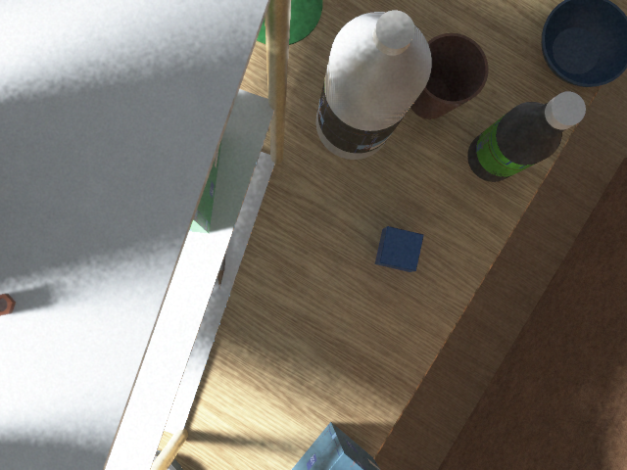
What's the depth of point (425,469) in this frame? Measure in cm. around 146 cm
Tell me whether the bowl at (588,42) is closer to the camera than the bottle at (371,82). nope
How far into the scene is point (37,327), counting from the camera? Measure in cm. around 35 cm
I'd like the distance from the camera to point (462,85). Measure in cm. around 84 cm
